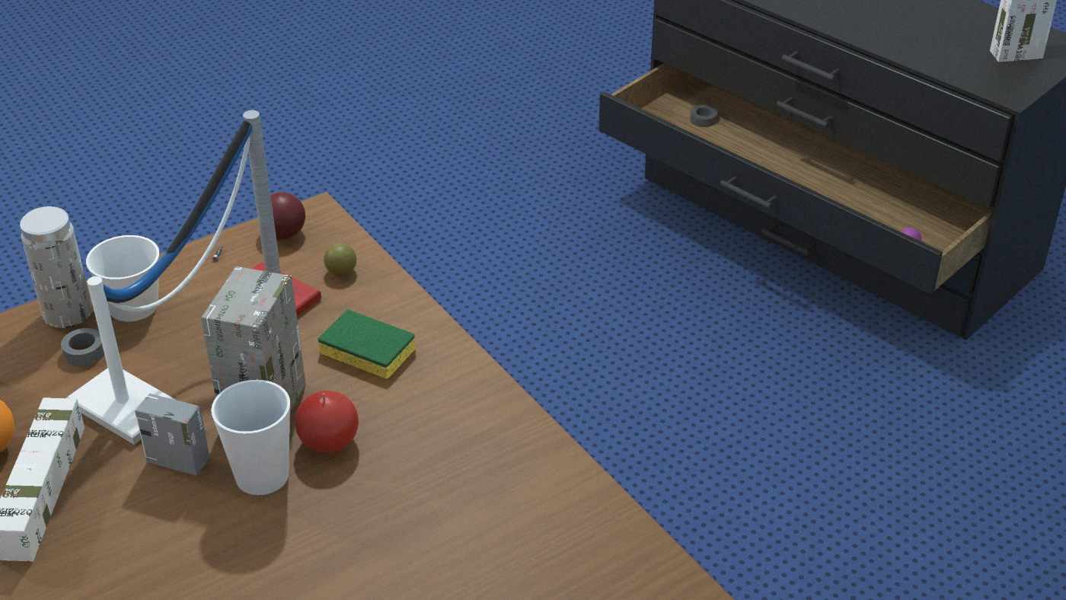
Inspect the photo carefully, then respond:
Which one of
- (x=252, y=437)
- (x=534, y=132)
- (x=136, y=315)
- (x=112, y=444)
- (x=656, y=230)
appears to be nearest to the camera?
(x=252, y=437)

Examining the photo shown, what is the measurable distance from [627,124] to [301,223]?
1.127 metres

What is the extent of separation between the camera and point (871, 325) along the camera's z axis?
9.677 feet

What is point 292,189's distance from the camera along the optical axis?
3.303 m

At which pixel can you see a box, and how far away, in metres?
[254,332], 1.671 metres

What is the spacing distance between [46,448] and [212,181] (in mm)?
359

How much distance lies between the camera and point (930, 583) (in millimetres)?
2453

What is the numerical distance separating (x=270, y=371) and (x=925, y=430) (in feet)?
4.671

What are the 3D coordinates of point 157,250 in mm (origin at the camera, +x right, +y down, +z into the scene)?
(-472, -62, 1918)

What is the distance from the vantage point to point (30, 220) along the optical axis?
1.846 meters

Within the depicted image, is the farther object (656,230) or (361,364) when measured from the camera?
(656,230)

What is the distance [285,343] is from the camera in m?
1.754

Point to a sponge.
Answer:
(366,343)

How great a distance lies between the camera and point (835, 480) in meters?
2.630

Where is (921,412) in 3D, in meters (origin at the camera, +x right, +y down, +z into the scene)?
(0.705, 0.204, 2.762)

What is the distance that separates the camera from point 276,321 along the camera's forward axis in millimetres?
1715

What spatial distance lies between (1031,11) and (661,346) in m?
0.896

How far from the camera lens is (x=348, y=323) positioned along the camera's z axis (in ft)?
6.207

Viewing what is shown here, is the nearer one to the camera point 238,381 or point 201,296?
point 238,381
